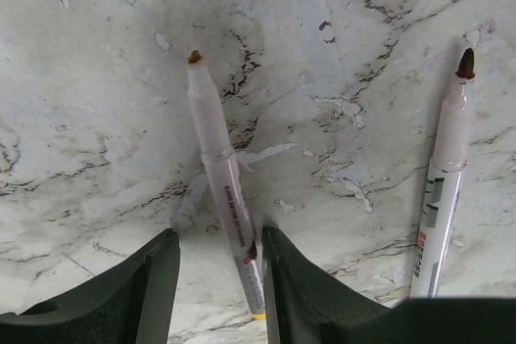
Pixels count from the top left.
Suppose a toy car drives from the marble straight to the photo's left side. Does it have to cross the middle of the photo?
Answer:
no
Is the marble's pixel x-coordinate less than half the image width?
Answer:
yes
